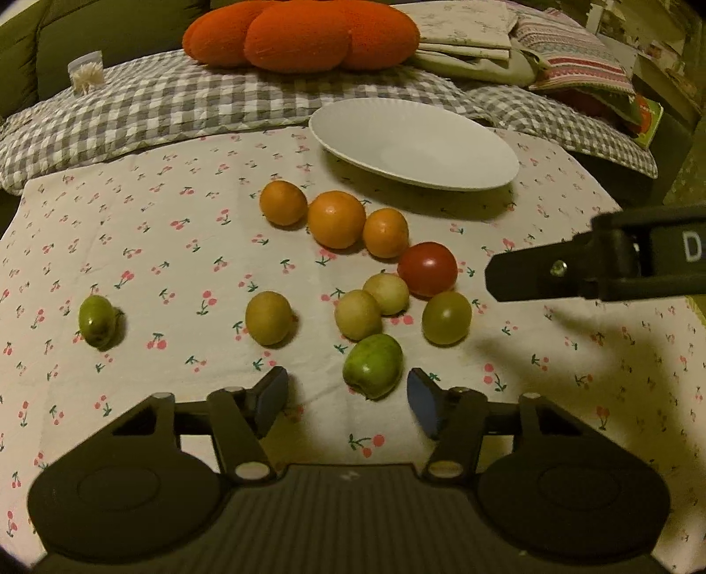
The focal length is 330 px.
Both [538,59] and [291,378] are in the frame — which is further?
[538,59]

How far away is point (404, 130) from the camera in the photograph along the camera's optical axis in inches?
13.74

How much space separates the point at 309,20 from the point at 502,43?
0.39 metres

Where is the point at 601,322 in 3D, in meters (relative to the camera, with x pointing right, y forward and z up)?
(0.206, 0.210, -0.020)

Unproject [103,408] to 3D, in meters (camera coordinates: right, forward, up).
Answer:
(-0.142, 0.143, -0.064)

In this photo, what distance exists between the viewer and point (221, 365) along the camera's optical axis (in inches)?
6.67

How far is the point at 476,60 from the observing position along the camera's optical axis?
47.1cm

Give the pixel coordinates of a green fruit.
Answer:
(373, 365)

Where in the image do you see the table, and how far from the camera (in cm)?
(133,230), 23.3 cm

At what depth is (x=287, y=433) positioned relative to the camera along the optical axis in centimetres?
14.9

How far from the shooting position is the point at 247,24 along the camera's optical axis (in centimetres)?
28.3

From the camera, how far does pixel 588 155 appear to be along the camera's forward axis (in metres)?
0.46

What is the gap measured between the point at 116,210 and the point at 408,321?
11.05 inches

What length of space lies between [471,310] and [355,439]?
0.10 metres

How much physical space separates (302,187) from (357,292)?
0.14 m

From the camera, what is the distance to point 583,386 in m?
0.17

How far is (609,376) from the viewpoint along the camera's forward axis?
179 mm

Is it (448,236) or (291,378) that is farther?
(448,236)
